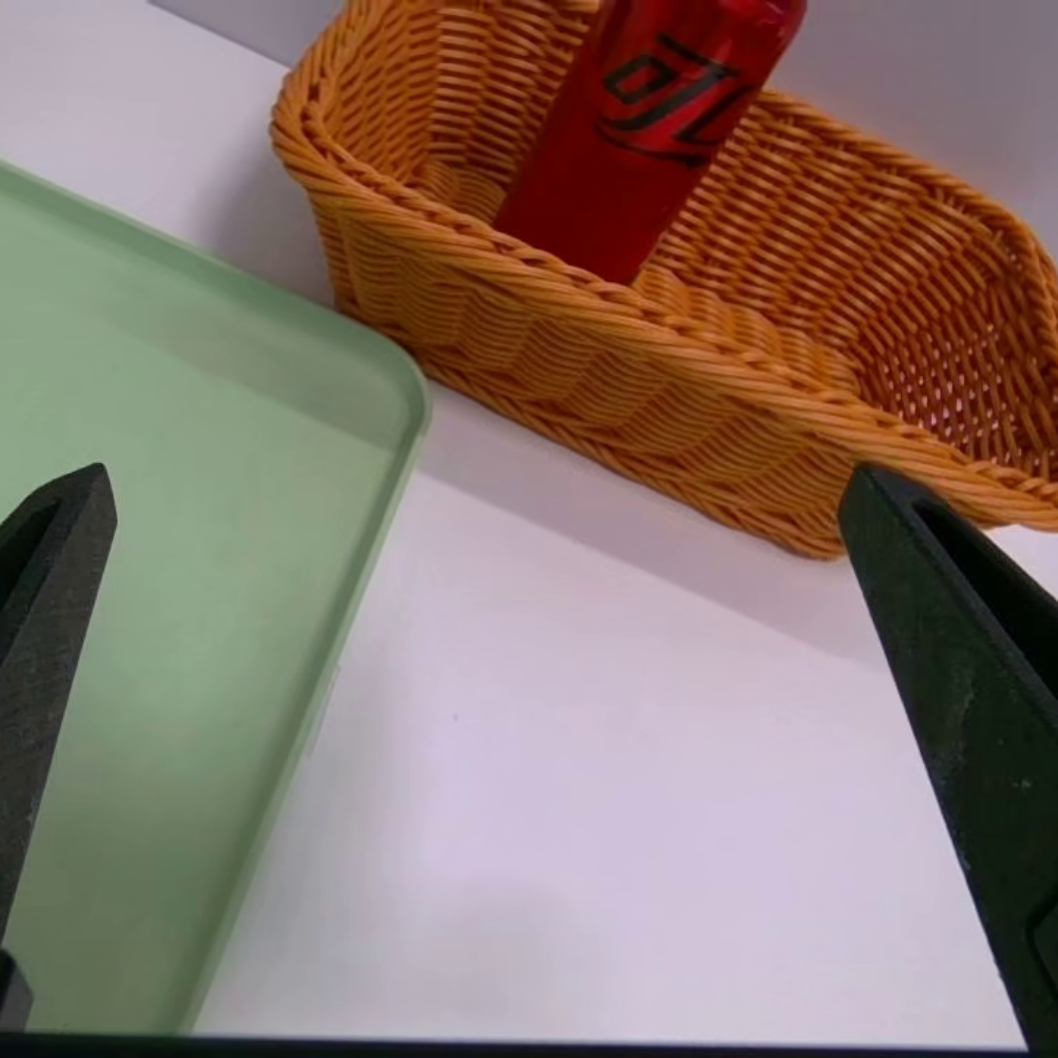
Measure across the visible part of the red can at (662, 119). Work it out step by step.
True size ≈ 5.2 cm
Endpoints: (569, 73), (719, 148)
Size in pixels = √((719 - 569)² + (148 - 73)²) = 168 px
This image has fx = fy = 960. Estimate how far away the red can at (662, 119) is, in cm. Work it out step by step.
Distance = focal length × true size / size in pixels = 960 × 5.2 / 168 = 29.7 cm
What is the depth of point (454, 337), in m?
0.339
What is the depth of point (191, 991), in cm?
22.2
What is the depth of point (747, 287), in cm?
43.6
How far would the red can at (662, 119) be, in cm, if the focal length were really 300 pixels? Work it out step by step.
Distance = focal length × true size / size in pixels = 300 × 5.2 / 168 = 9.3 cm
